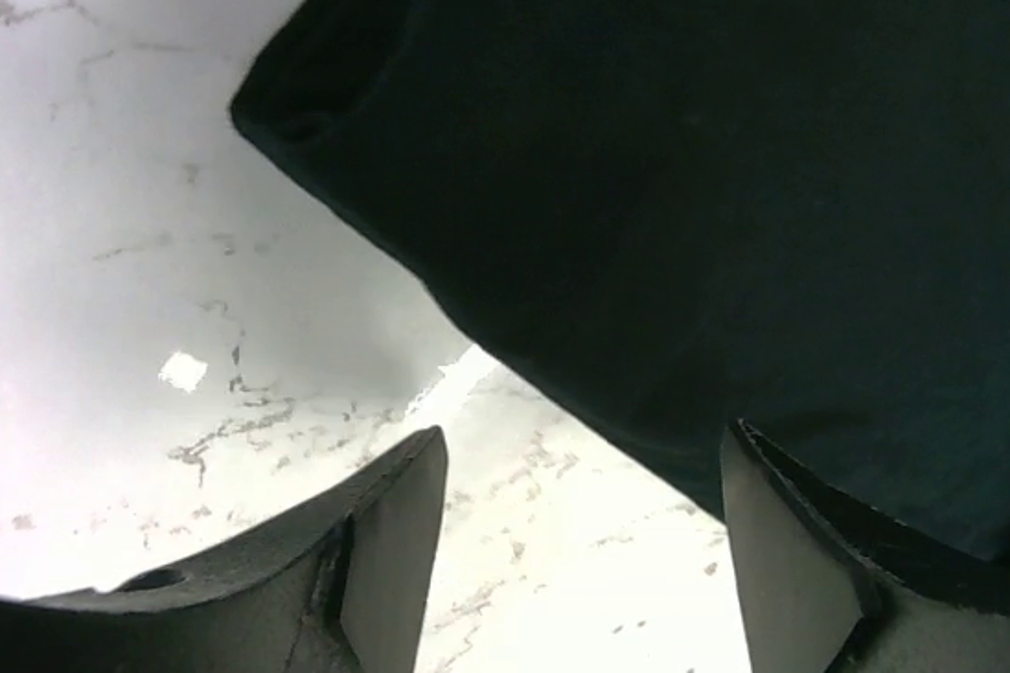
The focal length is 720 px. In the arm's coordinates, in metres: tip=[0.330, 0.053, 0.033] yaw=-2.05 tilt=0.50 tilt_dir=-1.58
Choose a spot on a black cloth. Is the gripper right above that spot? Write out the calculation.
Black cloth: pixel (804, 175)
Where the gripper would land: (541, 386)
Gap right in the image ≈ 0.066 m
Gap up in the image ≈ 0.038 m
Image right, in the arm's axes = (cos(yaw), sin(yaw)) = (cos(-2.05), sin(-2.05)) = (-0.461, -0.887)
Image up, in the arm's axes = (-sin(yaw), cos(yaw)) = (0.887, -0.461)
Move = gap right * image right + gap up * image up = 0.066 * (-0.461, -0.887) + 0.038 * (0.887, -0.461) = (0.003, -0.076) m
Target = tip + move = (0.330, 0.053) + (0.003, -0.076) = (0.333, -0.023) m
Distance to move = sqrt(0.003^2 + (-0.076)^2) = 0.076 m
Lined up (within 0.02 m)? 0.076 >= 0.02, so no
